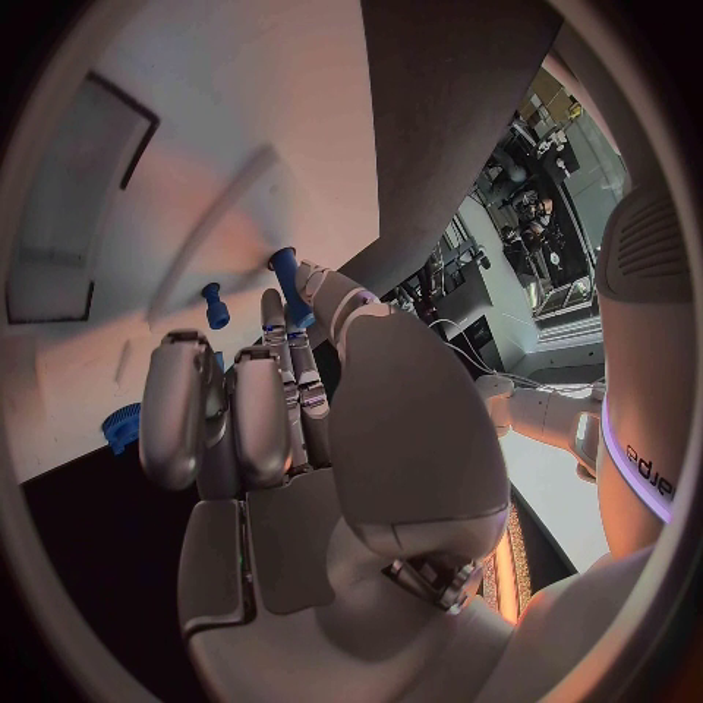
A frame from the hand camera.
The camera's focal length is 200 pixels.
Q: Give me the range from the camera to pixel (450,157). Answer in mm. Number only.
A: 148
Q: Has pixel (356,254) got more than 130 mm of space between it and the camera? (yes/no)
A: yes
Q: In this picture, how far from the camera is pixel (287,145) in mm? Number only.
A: 69
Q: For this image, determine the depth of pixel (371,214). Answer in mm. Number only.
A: 170
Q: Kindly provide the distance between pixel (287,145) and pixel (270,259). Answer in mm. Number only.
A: 67
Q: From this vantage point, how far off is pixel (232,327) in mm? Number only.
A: 166
